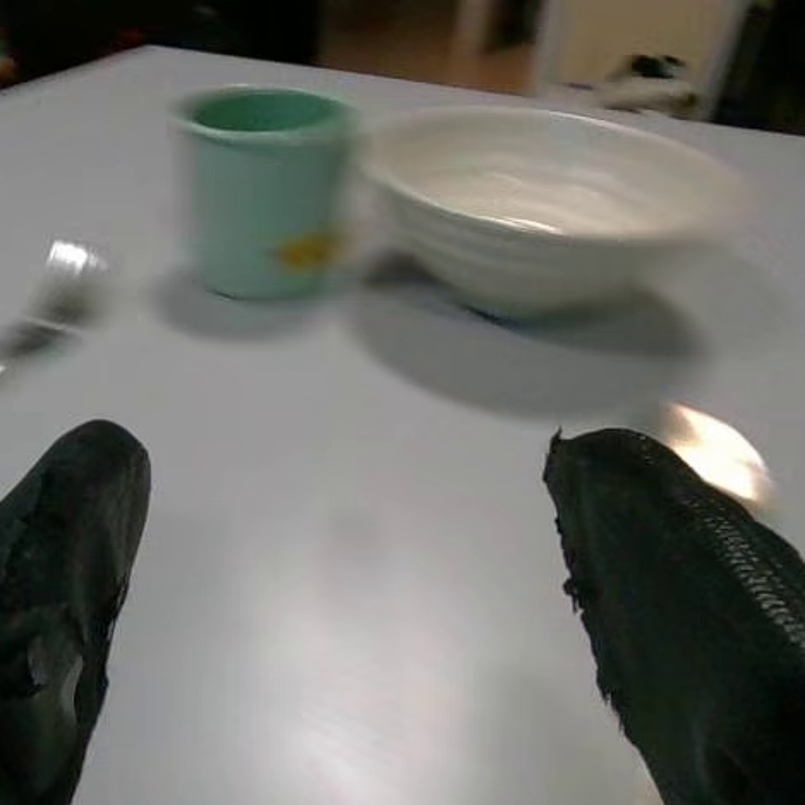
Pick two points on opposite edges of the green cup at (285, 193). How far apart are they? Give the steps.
Real size ≈ 6.8 cm
Edge pixels: (189, 193), (340, 193)
Apparent size = 340 - 189 = 151 px
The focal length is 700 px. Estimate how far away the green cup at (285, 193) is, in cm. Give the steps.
Depth = focal length × real size / apparent size = 700 × 6.8 / 151 = 31.5 cm
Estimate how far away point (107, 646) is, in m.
0.082
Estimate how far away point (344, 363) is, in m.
0.303
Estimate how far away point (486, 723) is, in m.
0.178
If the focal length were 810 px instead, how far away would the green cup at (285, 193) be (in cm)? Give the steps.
Depth = focal length × real size / apparent size = 810 × 6.8 / 151 = 36.5 cm
